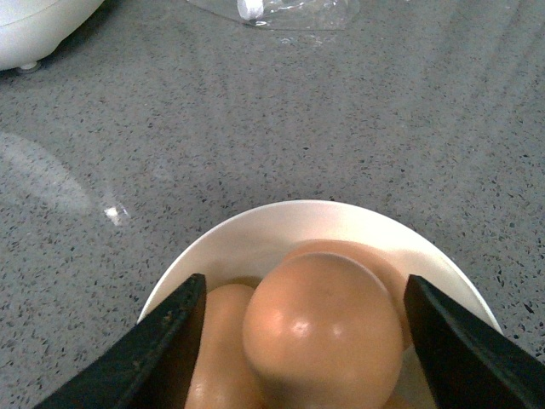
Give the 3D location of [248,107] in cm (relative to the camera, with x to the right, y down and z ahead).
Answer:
(-1.8, -7.2, 24.3)

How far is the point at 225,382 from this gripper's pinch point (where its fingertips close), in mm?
37

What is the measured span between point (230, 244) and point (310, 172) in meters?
0.092

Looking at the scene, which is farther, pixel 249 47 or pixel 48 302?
pixel 249 47

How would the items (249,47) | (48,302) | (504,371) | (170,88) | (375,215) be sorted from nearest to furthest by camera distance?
(504,371) < (375,215) < (48,302) < (170,88) < (249,47)

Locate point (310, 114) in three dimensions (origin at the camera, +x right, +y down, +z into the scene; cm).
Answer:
(2.6, -6.6, 23.7)

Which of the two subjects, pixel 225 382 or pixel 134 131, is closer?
pixel 225 382

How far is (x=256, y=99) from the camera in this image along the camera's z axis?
24.8 centimetres

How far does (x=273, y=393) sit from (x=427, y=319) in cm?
4.4

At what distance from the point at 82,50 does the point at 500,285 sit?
35.0cm

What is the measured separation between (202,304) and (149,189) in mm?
125

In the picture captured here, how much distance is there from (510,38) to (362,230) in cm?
27.9

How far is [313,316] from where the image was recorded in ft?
0.282

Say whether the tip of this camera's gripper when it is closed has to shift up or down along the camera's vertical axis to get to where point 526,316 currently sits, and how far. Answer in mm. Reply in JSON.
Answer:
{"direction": "down", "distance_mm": 27}

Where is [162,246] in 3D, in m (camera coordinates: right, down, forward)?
(-0.059, 0.020, 0.179)

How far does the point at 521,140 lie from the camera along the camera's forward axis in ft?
0.716

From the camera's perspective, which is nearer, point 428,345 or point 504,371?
point 504,371

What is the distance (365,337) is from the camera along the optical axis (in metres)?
0.084

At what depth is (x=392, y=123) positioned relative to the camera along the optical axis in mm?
230

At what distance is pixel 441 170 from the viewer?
20.4cm

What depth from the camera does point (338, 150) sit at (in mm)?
217

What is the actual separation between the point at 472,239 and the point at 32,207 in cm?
24.6

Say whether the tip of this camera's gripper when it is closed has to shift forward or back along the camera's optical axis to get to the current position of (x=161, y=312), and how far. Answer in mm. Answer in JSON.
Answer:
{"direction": "back", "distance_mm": 20}

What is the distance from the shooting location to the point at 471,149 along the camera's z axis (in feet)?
0.703

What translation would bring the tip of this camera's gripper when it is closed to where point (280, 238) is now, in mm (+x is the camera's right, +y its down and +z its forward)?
(-5, -11, 36)

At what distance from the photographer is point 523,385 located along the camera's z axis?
6.0 cm

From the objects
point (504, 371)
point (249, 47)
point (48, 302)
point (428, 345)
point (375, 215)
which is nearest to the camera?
point (504, 371)
